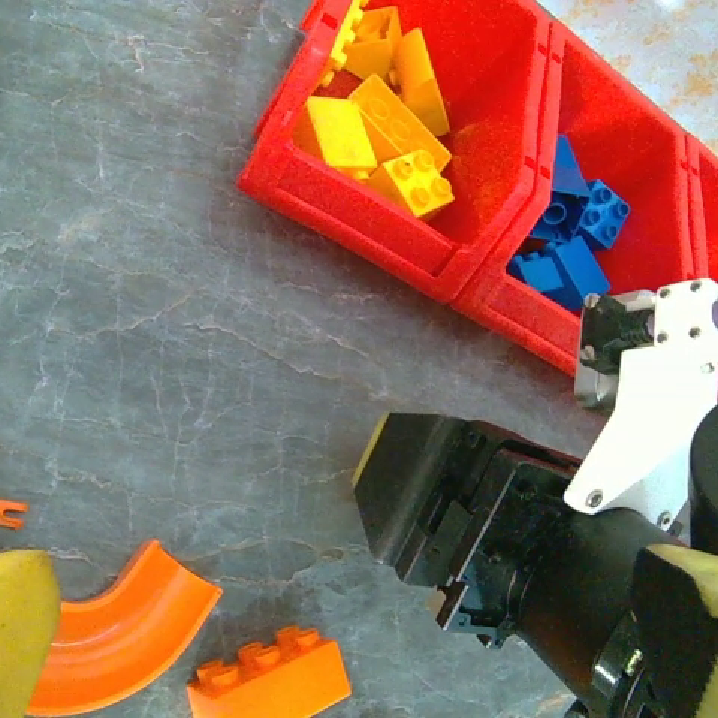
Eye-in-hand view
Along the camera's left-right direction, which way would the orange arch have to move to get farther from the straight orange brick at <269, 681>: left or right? Left.
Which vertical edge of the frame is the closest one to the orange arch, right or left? Left.
